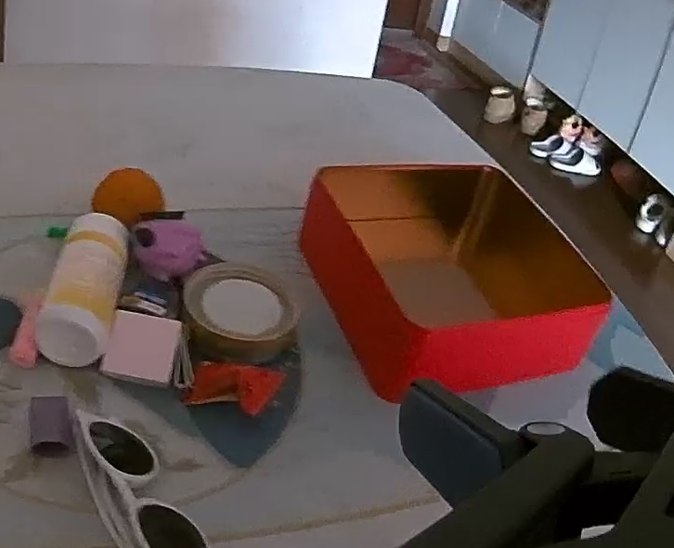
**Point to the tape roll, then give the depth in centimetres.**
column 241, row 313, 44.2 cm

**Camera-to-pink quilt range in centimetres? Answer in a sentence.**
I don't see any pink quilt in this image.

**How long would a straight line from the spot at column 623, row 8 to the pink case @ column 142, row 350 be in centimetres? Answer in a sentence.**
In the real scene, the spot at column 623, row 8 and the pink case @ column 142, row 350 are separated by 239.3 cm, point to point.

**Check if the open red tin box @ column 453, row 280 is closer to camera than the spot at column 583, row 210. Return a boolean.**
true

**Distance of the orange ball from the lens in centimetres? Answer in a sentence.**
Relative to the camera, the orange ball sits at a depth of 47.1 cm.

